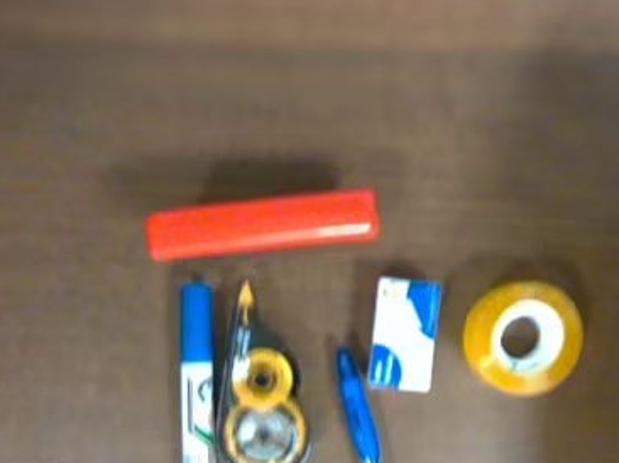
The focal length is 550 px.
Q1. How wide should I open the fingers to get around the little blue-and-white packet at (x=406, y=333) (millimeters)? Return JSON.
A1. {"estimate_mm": 31}

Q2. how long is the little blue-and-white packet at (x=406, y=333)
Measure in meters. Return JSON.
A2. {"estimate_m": 0.055}

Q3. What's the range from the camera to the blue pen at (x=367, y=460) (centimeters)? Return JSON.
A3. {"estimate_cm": 27.7}

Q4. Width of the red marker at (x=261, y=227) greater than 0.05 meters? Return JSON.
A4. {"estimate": false}

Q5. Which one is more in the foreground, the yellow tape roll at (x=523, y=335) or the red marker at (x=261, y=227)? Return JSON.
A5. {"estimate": "red marker"}

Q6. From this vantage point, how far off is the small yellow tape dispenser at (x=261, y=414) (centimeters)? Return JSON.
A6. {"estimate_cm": 26.9}

